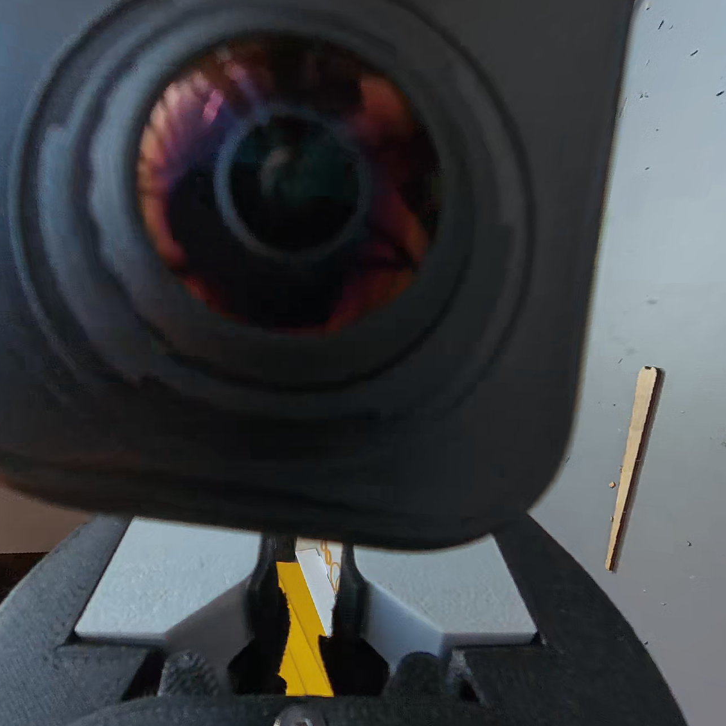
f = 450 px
[request] camera distance: the spot at 488,249 less than the spot at 685,167? Reply YES or NO.
[reply] YES.
[request] Could you check if the spot at 333,580 is closer to the camera than 44 centimeters? Reply YES or NO.
[reply] NO.
[request] Tell me how far into the scene the spot at 357,586 sits, measured from the camera.
[reply] 7.4 centimeters.
